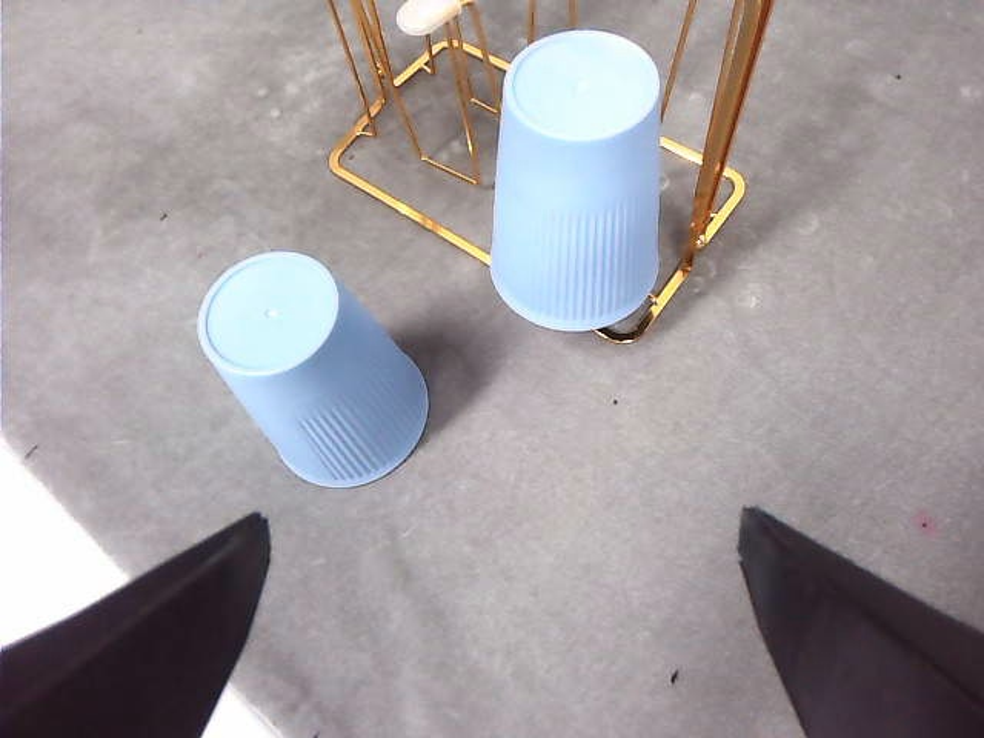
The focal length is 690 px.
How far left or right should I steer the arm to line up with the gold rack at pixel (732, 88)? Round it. right 9 centimetres
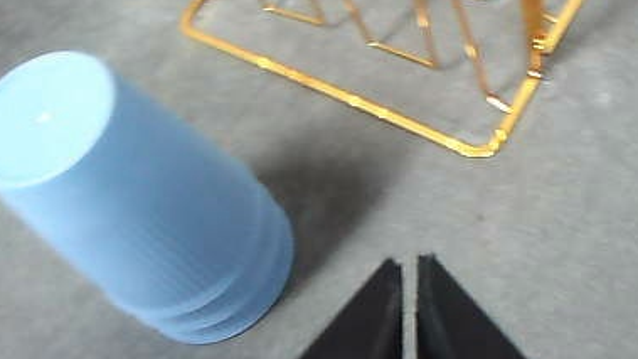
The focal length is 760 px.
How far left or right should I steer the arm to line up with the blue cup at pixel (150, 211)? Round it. left 10 centimetres
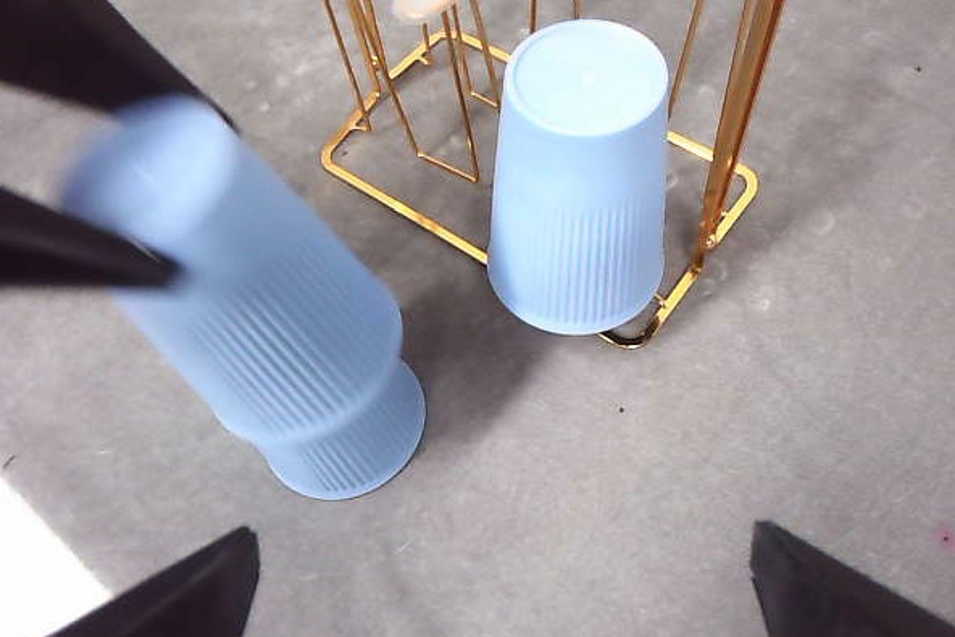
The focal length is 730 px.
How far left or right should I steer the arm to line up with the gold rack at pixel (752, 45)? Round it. right 9 centimetres
